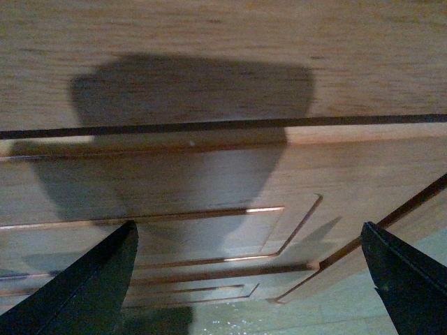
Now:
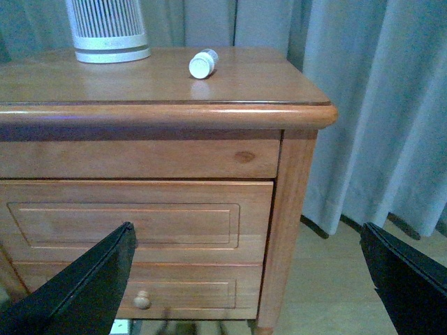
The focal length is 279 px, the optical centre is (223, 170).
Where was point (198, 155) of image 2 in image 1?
out of view
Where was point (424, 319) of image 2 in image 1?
on the gripper
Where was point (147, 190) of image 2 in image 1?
out of view
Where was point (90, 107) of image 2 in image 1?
out of view
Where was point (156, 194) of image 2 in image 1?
out of view
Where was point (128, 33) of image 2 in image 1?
out of view
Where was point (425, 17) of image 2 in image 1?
out of view
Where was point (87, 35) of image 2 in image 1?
out of view
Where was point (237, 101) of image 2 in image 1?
out of view
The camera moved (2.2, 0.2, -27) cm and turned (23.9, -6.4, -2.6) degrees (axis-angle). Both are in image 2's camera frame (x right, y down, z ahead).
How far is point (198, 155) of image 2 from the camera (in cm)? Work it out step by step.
In image 1: out of view, so can't triangulate
Depth by eye ≈ 31.3 cm
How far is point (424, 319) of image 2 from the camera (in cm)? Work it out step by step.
In image 1: it moves with the camera, so can't triangulate
Depth by eye ≈ 7.4 cm
